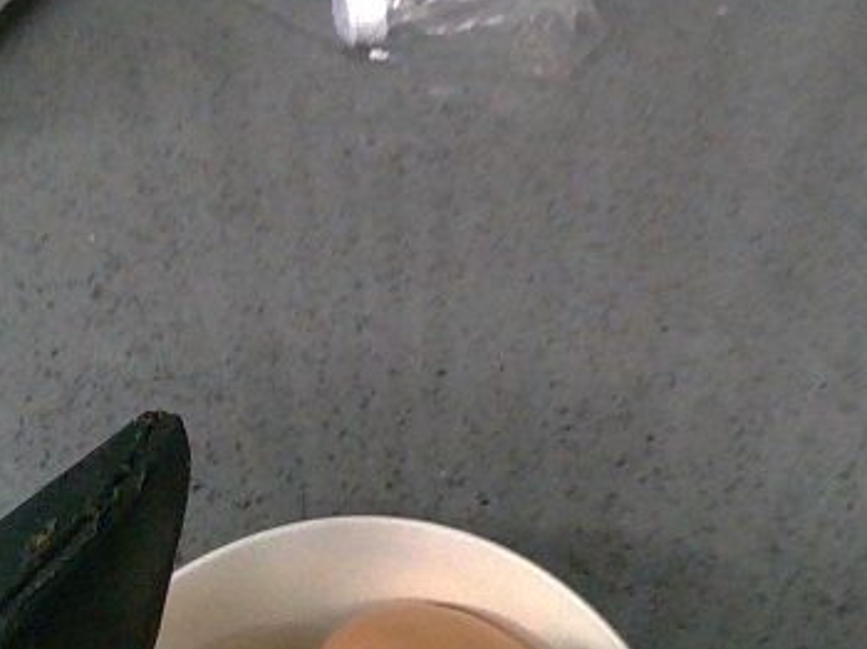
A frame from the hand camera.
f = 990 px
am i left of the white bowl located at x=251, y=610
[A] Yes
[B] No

B

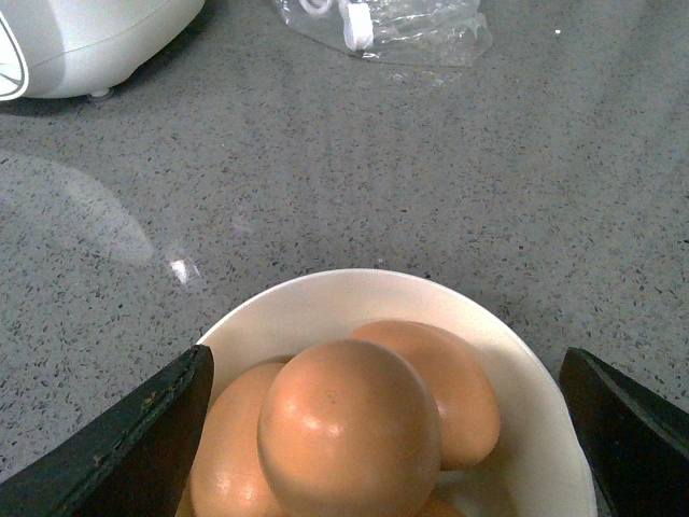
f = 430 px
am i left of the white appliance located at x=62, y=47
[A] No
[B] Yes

A

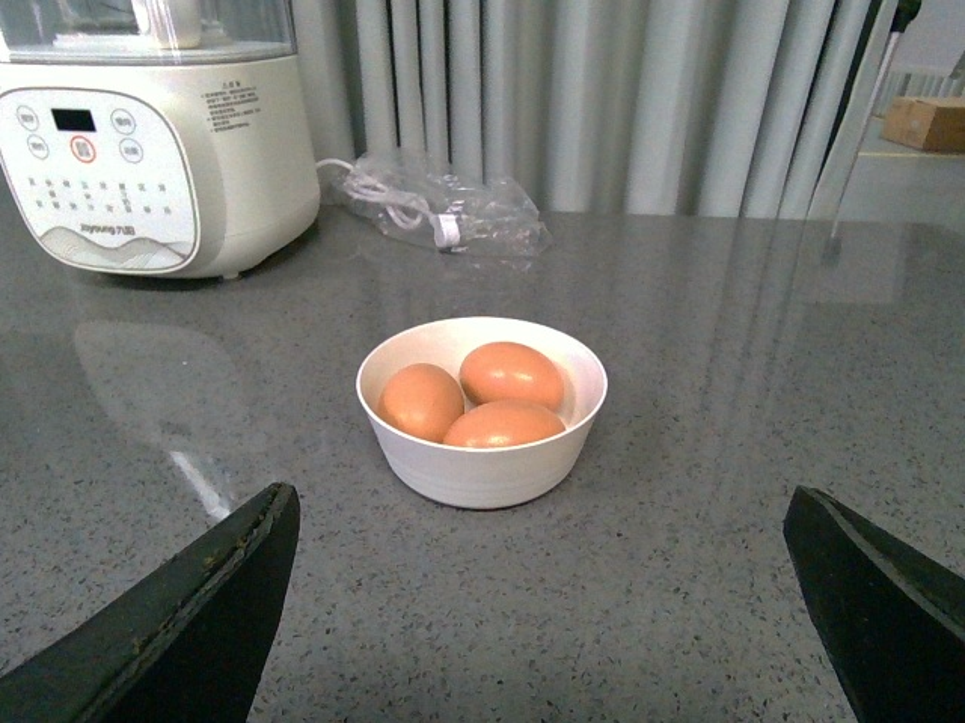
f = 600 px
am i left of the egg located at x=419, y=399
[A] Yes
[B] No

B

